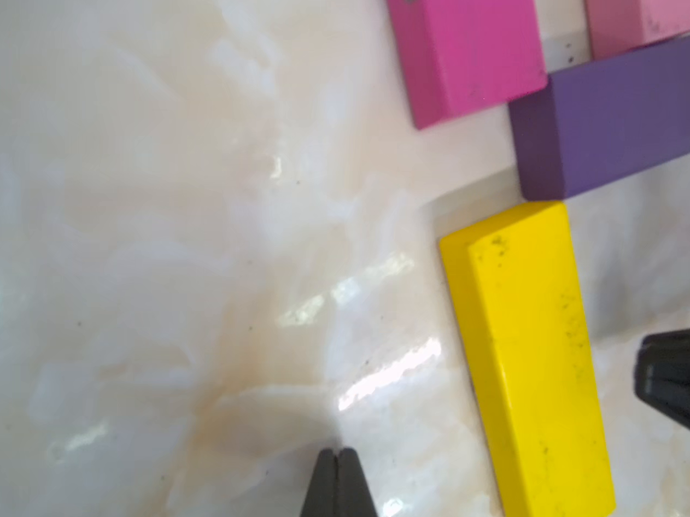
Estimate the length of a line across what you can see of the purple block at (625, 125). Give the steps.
Physical size ~ 2.9 cm
Opposite edges: (606, 59), (638, 171)
Apparent size = sqrt((638 - 606)**2 + (171 - 59)**2) = 116 px
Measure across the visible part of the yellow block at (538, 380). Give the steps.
Physical size ~ 3.2 cm
Opposite edges: (476, 395), (593, 367)
Apparent size = sqrt((593 - 476)**2 + (395 - 367)**2) = 120 px
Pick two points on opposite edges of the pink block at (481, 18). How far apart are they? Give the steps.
Physical size ~ 3.1 cm
Opposite edges: (395, 36), (534, 8)
Apparent size = sqrt((534 - 395)**2 + (36 - 8)**2) = 142 px
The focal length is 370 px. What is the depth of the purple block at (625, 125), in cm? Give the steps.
Distance = focal length * physical size / apparent size = 370 * 2.9 / 116 = 9.2 cm
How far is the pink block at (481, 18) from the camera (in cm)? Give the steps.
Distance = focal length * physical size / apparent size = 370 * 3.1 / 142 = 8.1 cm
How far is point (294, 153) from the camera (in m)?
0.086
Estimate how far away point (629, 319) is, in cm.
12.3
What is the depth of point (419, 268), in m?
0.099
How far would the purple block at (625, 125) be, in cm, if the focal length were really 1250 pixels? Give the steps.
Distance = focal length * physical size / apparent size = 1250 * 2.9 / 116 = 31.2 cm
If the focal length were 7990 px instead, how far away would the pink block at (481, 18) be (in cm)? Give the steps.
Distance = focal length * physical size / apparent size = 7990 * 3.1 / 142 = 174.4 cm
